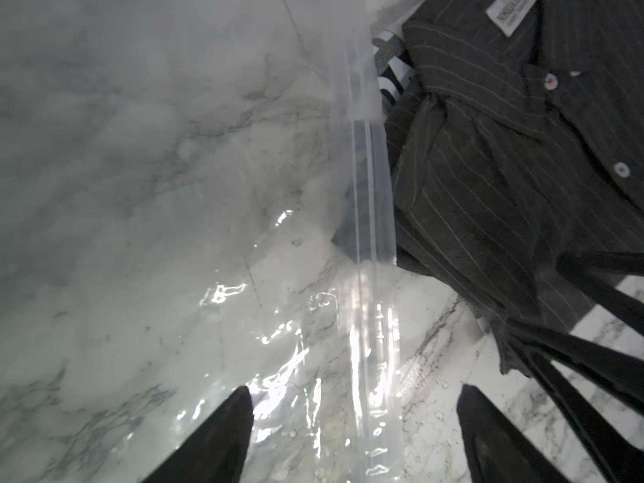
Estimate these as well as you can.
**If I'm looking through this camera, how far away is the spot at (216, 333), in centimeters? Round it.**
roughly 17 cm

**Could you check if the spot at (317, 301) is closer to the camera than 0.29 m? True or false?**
true

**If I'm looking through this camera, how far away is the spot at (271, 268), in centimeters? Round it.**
roughly 18 cm

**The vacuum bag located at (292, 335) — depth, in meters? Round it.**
roughly 0.18 m

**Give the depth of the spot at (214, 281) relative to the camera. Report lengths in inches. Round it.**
roughly 7 in

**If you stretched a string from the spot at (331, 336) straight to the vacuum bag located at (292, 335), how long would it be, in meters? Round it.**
roughly 0.03 m

